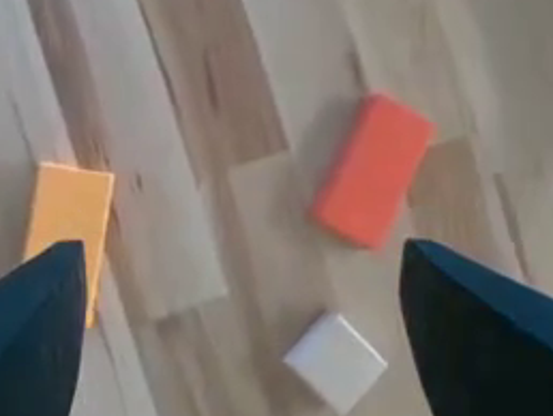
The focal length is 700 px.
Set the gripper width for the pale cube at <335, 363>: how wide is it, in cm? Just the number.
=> 3.4
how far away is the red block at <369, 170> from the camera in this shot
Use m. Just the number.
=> 0.290
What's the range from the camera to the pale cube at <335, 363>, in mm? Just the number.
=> 287
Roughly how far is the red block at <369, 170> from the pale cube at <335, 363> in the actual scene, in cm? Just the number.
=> 8.1
